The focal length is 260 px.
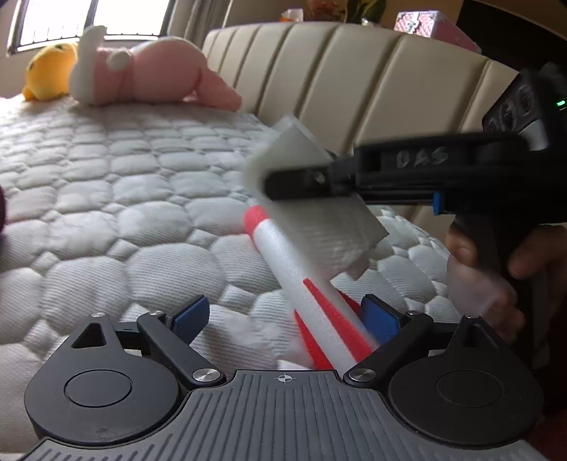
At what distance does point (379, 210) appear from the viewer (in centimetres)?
38.9

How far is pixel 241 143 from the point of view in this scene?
0.46 metres

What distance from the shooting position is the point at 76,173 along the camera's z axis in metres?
0.25

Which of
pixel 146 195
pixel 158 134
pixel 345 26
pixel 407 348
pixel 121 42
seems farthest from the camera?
pixel 121 42

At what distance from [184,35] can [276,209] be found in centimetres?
202.0

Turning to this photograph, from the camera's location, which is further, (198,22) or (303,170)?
(198,22)

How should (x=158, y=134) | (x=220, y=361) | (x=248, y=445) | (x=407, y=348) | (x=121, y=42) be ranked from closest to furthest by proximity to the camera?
(x=248, y=445), (x=407, y=348), (x=220, y=361), (x=158, y=134), (x=121, y=42)

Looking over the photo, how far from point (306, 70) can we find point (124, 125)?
1.442 feet

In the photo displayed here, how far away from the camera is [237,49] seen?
2.620 ft

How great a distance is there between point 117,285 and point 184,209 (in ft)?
0.38

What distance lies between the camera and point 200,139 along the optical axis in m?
0.43

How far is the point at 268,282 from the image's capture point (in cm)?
20.1

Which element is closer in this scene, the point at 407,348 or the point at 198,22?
the point at 407,348

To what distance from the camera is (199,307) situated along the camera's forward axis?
0.415 ft

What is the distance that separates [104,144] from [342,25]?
0.57 meters

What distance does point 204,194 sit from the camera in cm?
28.6

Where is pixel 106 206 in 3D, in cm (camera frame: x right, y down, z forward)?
(-17.7, -2.7, 22.2)

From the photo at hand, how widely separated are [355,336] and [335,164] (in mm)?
84

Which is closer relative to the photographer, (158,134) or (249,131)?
(158,134)

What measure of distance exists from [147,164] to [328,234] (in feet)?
0.90

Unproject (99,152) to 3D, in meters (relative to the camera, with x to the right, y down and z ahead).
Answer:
(-0.274, -0.121, 0.313)

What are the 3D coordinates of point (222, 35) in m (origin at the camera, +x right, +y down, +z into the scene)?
(-0.269, -0.867, 0.900)

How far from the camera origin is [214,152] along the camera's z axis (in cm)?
39.5
